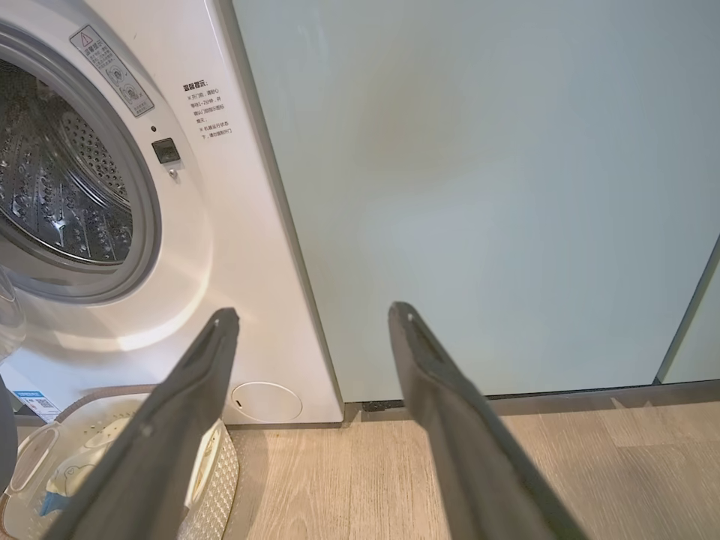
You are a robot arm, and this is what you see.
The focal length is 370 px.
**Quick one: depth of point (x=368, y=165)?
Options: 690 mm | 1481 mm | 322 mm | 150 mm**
322 mm

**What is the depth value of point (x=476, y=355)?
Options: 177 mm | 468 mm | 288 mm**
468 mm

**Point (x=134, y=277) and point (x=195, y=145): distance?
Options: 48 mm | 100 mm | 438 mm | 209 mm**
209 mm

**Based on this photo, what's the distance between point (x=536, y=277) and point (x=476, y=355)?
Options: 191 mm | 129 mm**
129 mm

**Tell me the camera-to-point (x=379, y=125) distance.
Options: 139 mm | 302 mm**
302 mm

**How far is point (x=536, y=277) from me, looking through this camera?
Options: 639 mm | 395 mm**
395 mm

